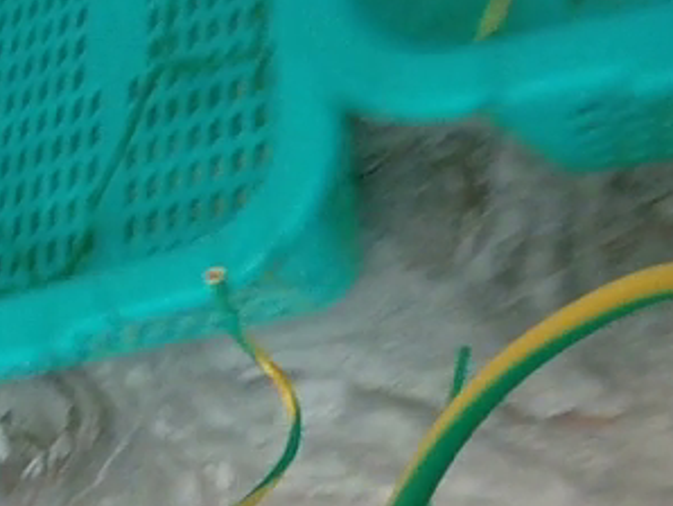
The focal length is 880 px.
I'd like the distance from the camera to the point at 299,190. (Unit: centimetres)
Approx. 17 cm.
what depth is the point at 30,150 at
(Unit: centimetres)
Approx. 36 cm.
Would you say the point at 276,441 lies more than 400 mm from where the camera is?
No.
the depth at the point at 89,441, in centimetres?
Approx. 30 cm.
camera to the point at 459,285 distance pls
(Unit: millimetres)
Approx. 269 mm.
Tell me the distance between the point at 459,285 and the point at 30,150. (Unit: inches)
Approx. 8 in.
